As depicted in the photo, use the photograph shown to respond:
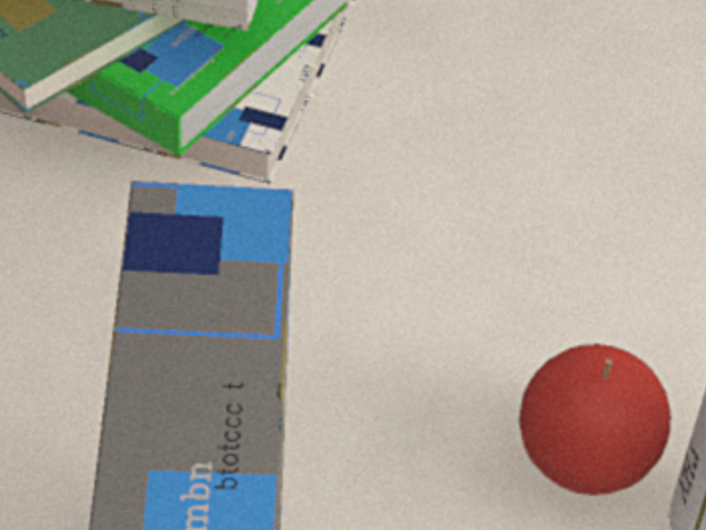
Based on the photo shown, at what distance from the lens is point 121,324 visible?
25.22 inches

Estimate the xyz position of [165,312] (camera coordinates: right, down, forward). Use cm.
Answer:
(-6.0, 1.5, 64.5)

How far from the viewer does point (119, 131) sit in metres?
0.96

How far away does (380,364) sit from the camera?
0.88m

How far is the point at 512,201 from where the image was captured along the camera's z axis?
95.2 cm

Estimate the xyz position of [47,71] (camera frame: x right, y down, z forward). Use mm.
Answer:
(-135, -86, 905)

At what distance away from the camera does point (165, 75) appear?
93.0 centimetres

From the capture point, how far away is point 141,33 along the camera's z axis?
36.86 inches

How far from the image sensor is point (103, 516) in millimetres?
593

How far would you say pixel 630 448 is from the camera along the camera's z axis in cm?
80.5

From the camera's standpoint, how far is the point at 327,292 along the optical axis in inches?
35.80
